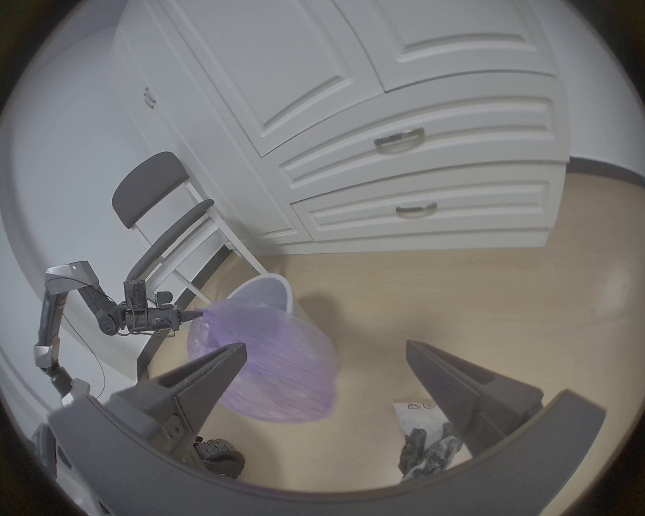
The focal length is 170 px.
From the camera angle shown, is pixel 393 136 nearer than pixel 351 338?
Yes

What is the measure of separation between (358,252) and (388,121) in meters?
0.452

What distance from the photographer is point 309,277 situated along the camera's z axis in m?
0.687

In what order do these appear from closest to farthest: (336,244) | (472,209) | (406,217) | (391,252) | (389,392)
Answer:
(389,392)
(472,209)
(406,217)
(391,252)
(336,244)

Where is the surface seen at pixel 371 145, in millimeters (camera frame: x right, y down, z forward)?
(112, -254, 345)

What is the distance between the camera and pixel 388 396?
289 mm

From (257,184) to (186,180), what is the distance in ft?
1.389

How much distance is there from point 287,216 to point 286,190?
11.9 centimetres

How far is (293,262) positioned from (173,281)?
96.0cm

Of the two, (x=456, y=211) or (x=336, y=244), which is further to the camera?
(x=336, y=244)

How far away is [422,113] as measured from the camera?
0.247 meters

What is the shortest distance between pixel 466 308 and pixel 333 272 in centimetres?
44.0

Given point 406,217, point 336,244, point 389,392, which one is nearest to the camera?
point 389,392

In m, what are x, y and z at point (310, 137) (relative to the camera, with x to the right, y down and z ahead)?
(-0.030, -0.305, 0.384)

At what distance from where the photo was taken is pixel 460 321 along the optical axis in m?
0.322

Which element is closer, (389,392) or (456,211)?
(389,392)

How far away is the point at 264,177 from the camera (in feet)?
1.798

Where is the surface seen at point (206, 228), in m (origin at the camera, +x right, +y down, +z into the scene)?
(-0.363, -0.093, 0.479)

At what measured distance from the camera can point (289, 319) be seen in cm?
24.8

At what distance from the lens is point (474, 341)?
0.903 feet

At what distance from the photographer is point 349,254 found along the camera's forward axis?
2.216ft

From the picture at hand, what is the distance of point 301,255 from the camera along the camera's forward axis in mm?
838

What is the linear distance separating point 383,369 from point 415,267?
305 mm
